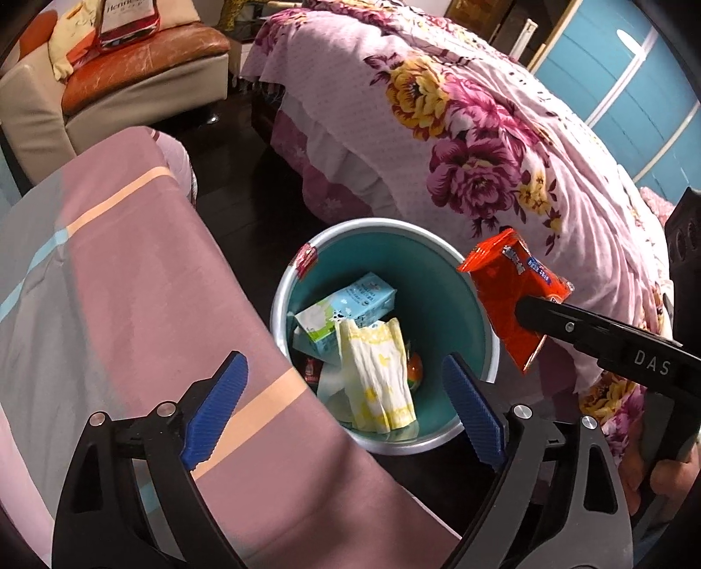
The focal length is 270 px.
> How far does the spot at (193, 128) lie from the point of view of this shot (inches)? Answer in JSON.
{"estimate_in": 35.4}
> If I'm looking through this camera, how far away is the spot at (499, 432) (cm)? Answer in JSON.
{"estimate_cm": 6.2}
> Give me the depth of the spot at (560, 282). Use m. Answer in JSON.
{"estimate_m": 0.130}
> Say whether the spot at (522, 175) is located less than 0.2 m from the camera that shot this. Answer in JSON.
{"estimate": false}
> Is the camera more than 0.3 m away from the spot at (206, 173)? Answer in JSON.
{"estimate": true}
